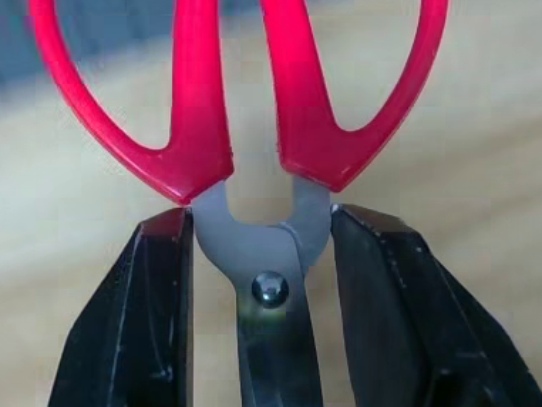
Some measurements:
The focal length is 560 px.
Operator: Can you measure the point at (505, 286) to the point at (154, 6)?
A: 18.9 cm
B: 12.7 cm
Robot: A
Operator: Could you work out the distance between the point at (43, 3) and the point at (455, 222)?
A: 16.8 cm
B: 8.8 cm
Robot: A
Operator: The point at (3, 171) is it farther from camera than the point at (305, 69)?
A: Yes
B: No
Robot: A
Operator: Please tell me the depth of the point at (154, 6) as seen from the camera.
A: 52.8 cm
B: 25.5 cm
Robot: B
Operator: How far off is the point at (455, 222) from whoever took this picture?
A: 21.9 cm
B: 65.8 cm
C: 38.0 cm
D: 12.6 cm
Robot: A
Operator: What is the distance between the point at (305, 69) and the point at (3, 171), measured point to point?
A: 148.7 cm
B: 18.5 cm
C: 74.3 cm
D: 37.1 cm
Robot: B
Operator: how far away is the point at (525, 177) from the camera in this shot
A: 38.0 cm
B: 63.1 cm
C: 104.8 cm
D: 22.9 cm
Robot: D
Operator: Tell me how far into the scene the point at (505, 286) sits, measured from the camera.
A: 71.4 cm
B: 11.0 cm
C: 20.5 cm
D: 38.2 cm
Robot: C
